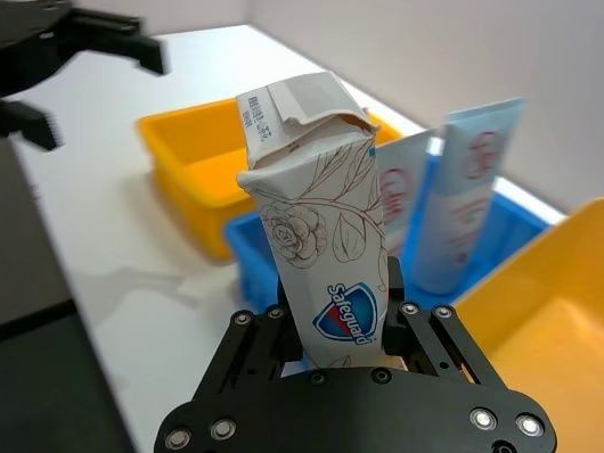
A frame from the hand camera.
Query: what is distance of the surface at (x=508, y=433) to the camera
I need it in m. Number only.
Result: 0.101
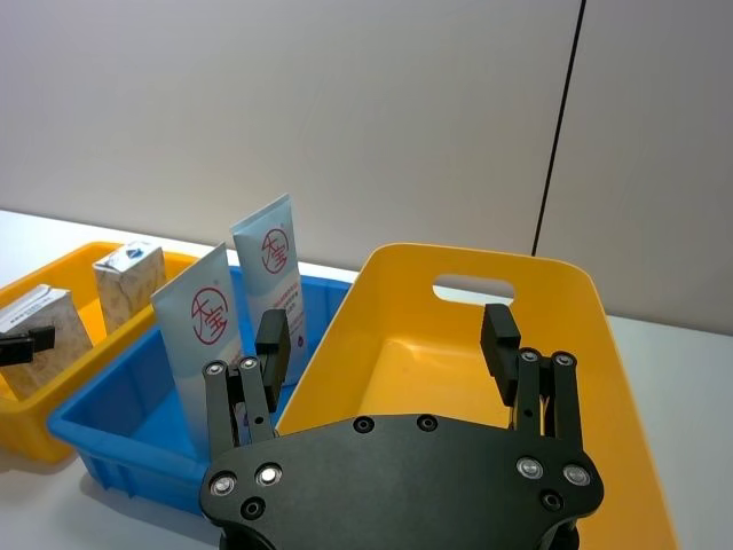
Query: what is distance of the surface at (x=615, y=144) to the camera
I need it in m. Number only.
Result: 0.429
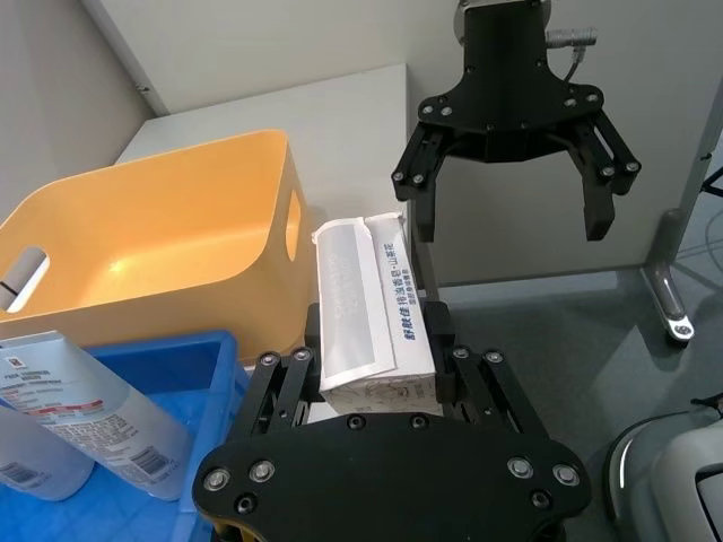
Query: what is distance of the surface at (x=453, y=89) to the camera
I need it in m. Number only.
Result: 0.233
